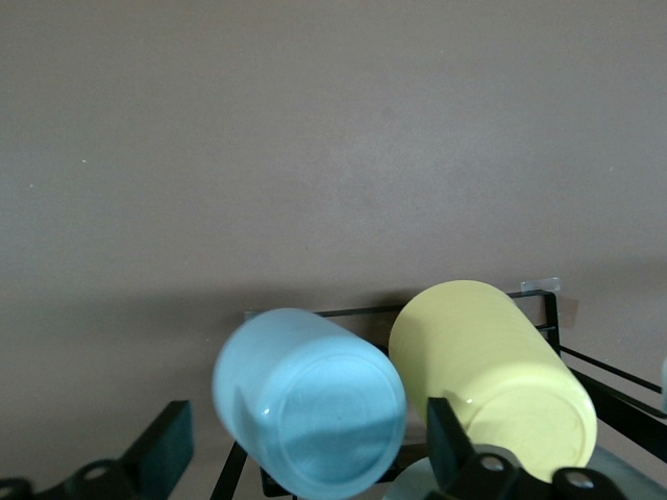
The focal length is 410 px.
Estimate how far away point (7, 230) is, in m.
0.285
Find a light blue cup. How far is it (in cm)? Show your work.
Location: (309, 396)
Opposite edges: (255, 458), (366, 343)
Span in pixels = √((366 − 255)² + (458 − 343)²) = 160 px
Physical span ≈ 5.7 cm
Distance from the camera = focal length × physical span ÷ span in pixels = 410 × 5.7 ÷ 160 = 14.6 cm
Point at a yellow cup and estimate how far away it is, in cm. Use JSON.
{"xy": [464, 346], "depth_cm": 16.6}
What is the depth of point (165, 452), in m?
0.127
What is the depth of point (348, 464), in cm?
14.4
